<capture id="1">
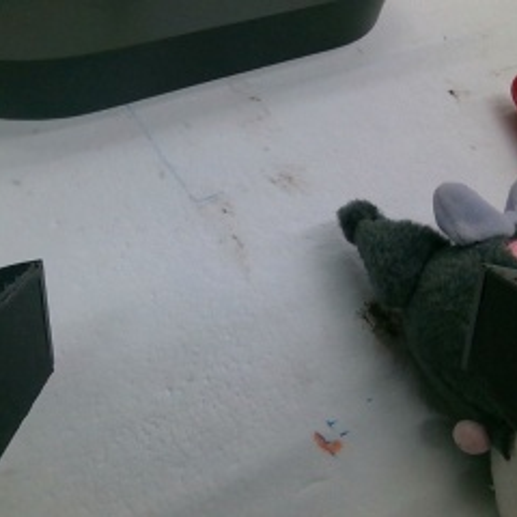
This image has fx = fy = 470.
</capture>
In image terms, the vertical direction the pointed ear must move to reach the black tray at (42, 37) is up.
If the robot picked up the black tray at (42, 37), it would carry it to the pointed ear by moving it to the right in the frame.
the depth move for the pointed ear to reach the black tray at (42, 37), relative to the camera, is farther
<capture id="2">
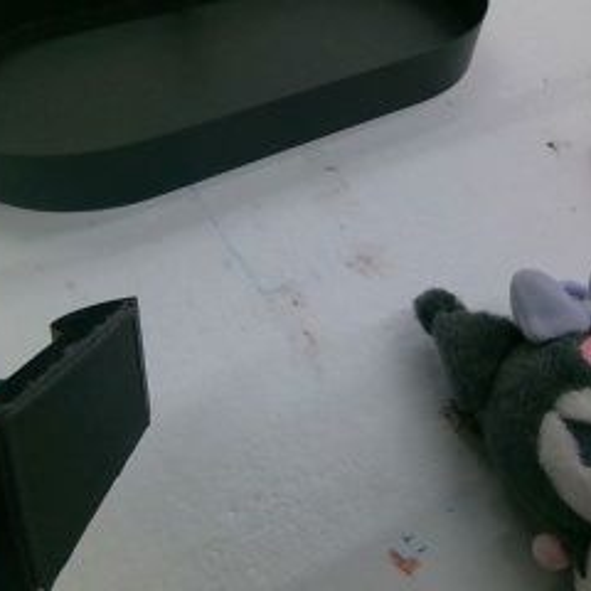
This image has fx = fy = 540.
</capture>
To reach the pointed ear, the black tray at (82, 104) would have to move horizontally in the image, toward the right.
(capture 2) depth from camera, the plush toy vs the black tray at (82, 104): closer
